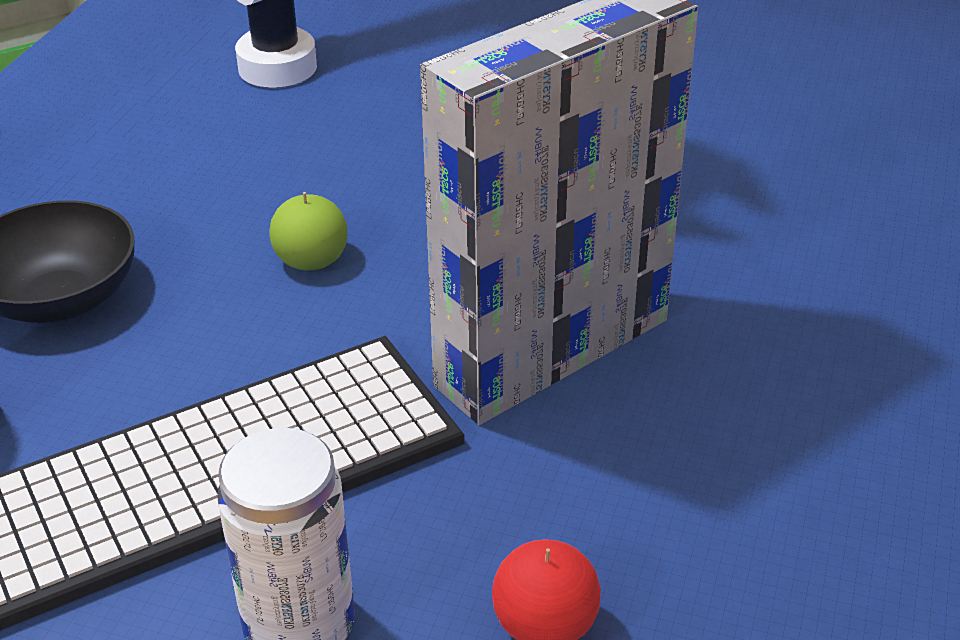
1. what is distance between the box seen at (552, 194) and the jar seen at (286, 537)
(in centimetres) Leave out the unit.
31.1
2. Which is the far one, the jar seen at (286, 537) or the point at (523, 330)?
point at (523, 330)
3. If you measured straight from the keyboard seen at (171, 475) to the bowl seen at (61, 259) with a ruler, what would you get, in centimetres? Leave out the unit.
30.7
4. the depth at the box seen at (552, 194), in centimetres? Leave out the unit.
94.3
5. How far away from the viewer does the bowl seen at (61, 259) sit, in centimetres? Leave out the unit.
118.2
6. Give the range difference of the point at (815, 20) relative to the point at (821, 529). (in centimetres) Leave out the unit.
58.2
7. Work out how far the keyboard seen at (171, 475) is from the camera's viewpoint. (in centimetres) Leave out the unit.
96.5
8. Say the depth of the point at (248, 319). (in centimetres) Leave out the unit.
112.6
